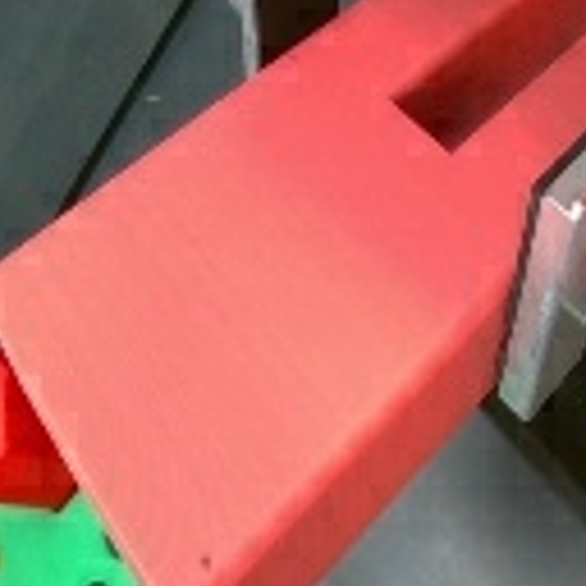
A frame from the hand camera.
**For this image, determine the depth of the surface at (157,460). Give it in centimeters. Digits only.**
11.1

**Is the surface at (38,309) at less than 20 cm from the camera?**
yes

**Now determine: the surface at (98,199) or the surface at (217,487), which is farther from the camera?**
surface at (98,199)

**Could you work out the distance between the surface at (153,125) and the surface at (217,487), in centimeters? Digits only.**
33.7

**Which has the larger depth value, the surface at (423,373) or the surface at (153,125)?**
surface at (153,125)

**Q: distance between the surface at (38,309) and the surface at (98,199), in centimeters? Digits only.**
2.1

